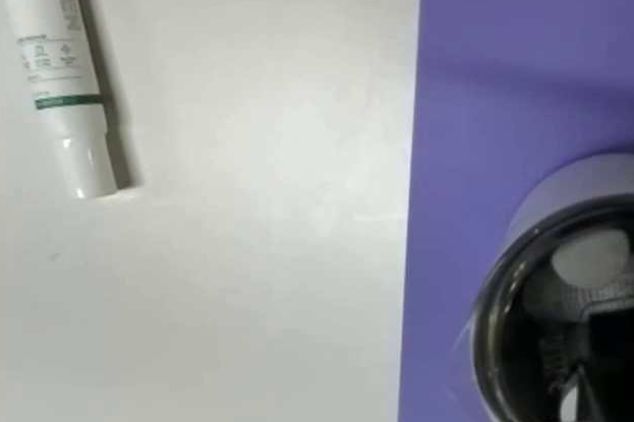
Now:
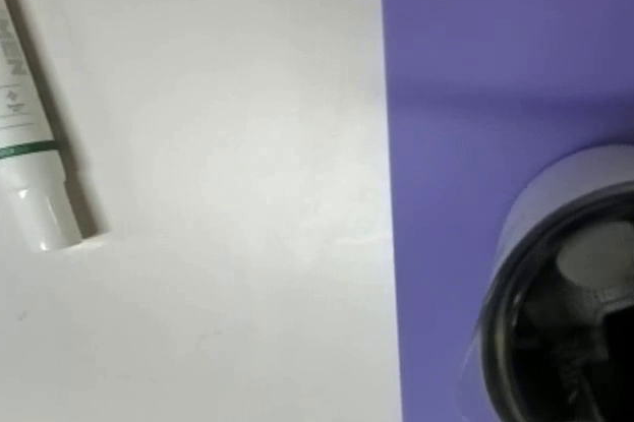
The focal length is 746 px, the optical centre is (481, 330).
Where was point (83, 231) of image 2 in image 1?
[119, 182]
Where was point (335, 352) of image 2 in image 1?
[343, 321]
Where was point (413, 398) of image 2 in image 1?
[412, 372]
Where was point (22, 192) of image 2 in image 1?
[66, 141]
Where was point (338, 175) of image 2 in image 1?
[362, 154]
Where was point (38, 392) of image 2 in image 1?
[61, 328]
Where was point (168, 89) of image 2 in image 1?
[211, 57]
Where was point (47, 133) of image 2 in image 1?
[94, 87]
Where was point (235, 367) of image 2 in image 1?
[248, 325]
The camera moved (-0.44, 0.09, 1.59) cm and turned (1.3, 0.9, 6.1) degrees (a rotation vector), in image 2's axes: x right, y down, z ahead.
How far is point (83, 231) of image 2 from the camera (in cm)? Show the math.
Match in image 1: (119, 182)
Lens distortion: small
Without the rotation = (119, 182) rotated by (-1.3, -0.9, -6.1) degrees = (93, 238)
Shift in x = 93 - 83 = 10 px
Pixels from centre = 93 - 481 = -388 px
Depth = (focal length * move right - pixels from centre * move ahead) / shift = (746 * (-0.44) - (-388) * 1.59) / 10 = (-328.24 - (-616.92)) / 10 = 288.68 / 10 = 28.9 cm
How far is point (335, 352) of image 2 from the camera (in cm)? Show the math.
Match in image 1: (343, 321)
Lens distortion: small
Without the rotation = (343, 321) rotated by (-1.3, -0.9, -6.1) degrees = (332, 353)
Shift in x = 332 - 335 = -3 px, too small to triangulate
Estimated depth: about 29.9 cm
